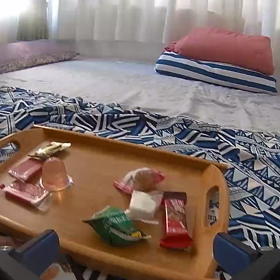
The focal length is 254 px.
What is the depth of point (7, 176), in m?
0.36
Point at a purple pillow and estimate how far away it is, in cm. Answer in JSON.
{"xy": [21, 56], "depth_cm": 130.8}
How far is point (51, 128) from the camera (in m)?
0.48
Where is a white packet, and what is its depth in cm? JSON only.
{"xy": [145, 202], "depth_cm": 31.5}
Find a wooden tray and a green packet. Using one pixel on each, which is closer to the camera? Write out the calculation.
Wooden tray: pixel (106, 261), depth ≈ 23.3 cm
Green packet: pixel (118, 225), depth ≈ 26.5 cm
Compare the depths: 23.3 < 26.5
Closer to the camera: wooden tray
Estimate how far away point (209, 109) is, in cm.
79.7
